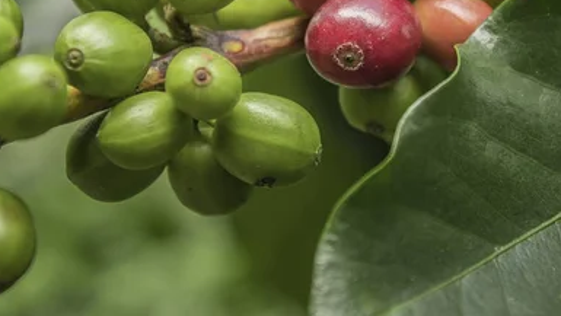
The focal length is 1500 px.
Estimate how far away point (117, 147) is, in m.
0.191
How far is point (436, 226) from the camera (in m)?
0.199
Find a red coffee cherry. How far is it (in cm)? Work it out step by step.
Pixel: (363, 38)
Edge pixels: (306, 51), (418, 25)
Size in the image = sqrt((418 - 306)**2 + (51 - 25)**2) = 115 px
True size ~ 1.6 cm
Depth = focal length * true size / size in the image = 1500 * 1.6 / 115 = 20.9 cm
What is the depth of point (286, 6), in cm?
22.5
